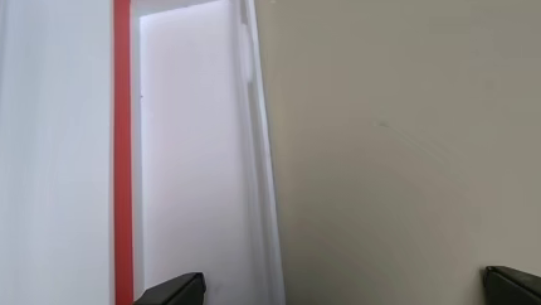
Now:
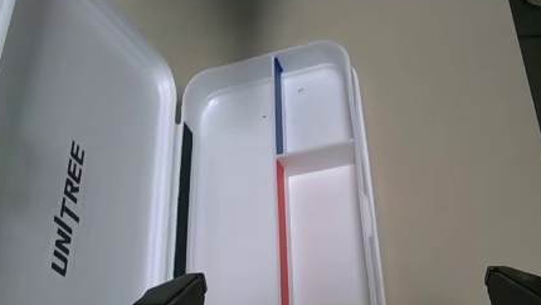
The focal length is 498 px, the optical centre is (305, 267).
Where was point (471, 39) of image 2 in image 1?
out of view
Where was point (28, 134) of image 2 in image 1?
out of view
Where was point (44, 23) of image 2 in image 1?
out of view
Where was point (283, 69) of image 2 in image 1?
out of view
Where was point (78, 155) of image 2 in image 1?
out of view
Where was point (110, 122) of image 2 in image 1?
out of view
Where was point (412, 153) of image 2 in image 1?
out of view
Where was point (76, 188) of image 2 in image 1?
out of view
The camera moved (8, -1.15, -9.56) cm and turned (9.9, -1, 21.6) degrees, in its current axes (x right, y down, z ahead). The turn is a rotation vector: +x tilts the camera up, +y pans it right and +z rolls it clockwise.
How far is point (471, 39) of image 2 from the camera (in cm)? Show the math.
In image 1: out of view, so can't triangulate
Estimated depth ≈ 23.5 cm
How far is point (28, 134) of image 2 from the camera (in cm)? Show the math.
In image 1: out of view, so can't triangulate
Estimated depth ≈ 16.7 cm
